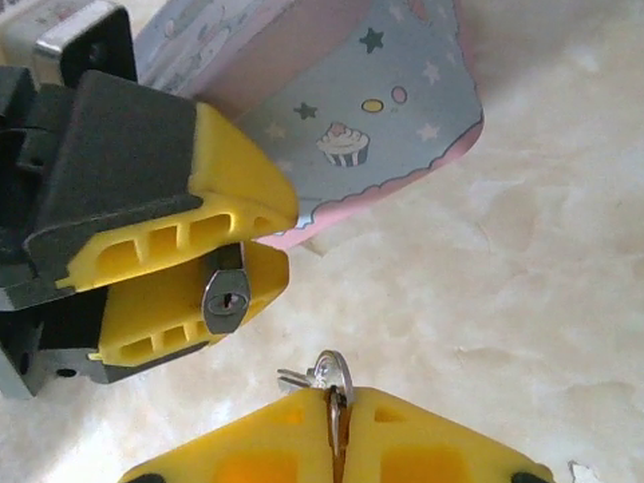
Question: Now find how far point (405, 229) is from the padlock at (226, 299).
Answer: Straight line: 9.5cm.

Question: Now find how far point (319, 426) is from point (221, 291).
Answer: Straight line: 8.0cm.

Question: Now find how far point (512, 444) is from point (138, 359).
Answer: Straight line: 12.2cm.

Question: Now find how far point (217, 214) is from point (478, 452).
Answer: Straight line: 8.4cm.

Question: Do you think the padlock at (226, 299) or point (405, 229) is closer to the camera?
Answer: The padlock at (226, 299).

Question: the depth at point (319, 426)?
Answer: Approximately 7.8cm.

